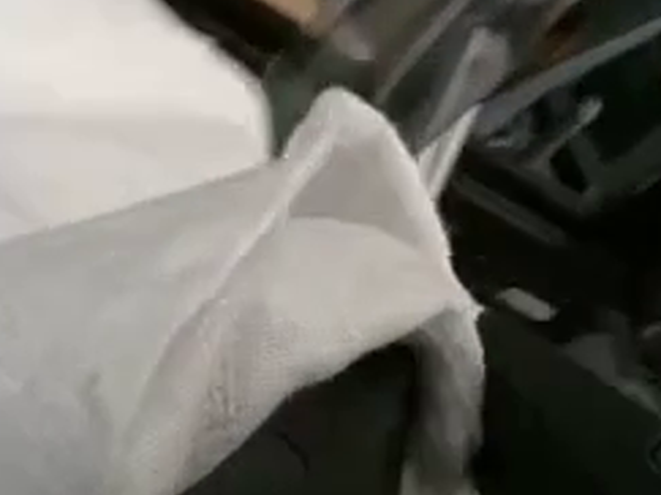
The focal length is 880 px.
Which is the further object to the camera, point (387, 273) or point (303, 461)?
point (387, 273)

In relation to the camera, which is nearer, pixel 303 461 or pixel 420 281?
pixel 303 461

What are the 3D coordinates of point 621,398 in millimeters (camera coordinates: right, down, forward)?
(25, 13, 77)

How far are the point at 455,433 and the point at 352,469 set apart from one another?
0.109 feet

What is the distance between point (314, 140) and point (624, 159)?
233.7 centimetres

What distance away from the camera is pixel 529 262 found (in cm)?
55.8

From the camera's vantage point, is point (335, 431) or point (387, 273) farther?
point (387, 273)

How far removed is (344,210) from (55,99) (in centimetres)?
14.4

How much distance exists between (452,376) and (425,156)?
0.339 metres

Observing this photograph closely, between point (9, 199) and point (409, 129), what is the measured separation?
9.55 inches

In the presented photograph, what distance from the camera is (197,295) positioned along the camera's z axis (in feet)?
0.334

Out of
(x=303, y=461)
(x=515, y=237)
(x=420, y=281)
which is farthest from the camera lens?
(x=515, y=237)

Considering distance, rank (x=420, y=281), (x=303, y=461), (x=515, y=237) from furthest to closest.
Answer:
(x=515, y=237) → (x=420, y=281) → (x=303, y=461)

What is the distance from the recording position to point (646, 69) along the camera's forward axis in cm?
229.7

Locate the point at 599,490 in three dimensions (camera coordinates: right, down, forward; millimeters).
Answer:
(19, 17, 64)

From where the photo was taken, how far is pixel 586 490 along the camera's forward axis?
6.7cm

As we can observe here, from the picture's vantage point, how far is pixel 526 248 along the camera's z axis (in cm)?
55.2

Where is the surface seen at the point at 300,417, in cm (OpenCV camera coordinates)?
(-0.2, 1.4, 7.4)

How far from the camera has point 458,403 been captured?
9.5 cm

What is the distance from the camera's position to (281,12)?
0.496 metres

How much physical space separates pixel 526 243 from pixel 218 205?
1.492ft

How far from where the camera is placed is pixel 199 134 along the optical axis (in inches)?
10.42

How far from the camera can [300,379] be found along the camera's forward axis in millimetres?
88
